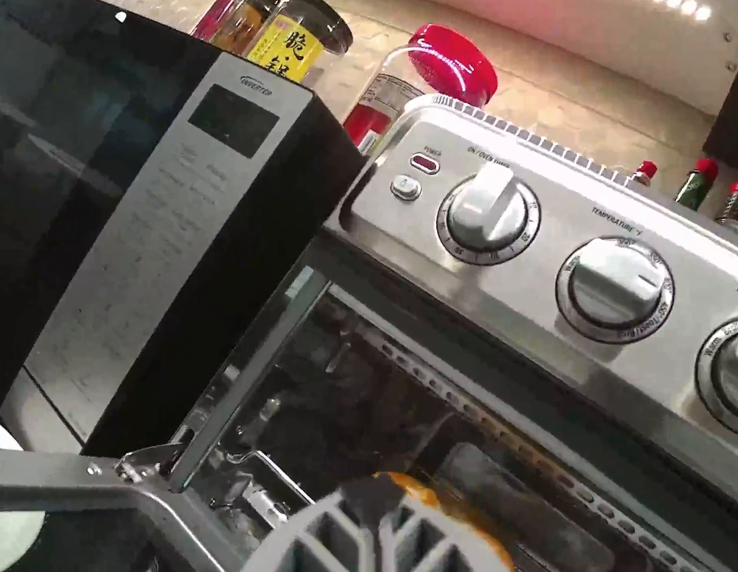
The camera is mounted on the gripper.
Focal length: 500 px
Input: Compute the depth of the spot at pixel (401, 235) in camera coordinates. (Unit: cm) A rough figure will do. Tell me briefly.
Output: About 27 centimetres from the camera.
Input: Compute the depth of the spot at pixel (586, 117) in camera coordinates. (Unit: cm) A rough figure will do. Tell me briefly.
Output: About 64 centimetres from the camera.
Input: Compute the depth of the spot at pixel (228, 338) in camera coordinates. (Unit: cm) A rough figure will do. Tell me briefly.
Output: About 31 centimetres from the camera.
Input: Compute the depth of the spot at pixel (148, 30) in camera coordinates. (Unit: cm) A rough figure will do. Tell me briefly.
Output: About 36 centimetres from the camera.
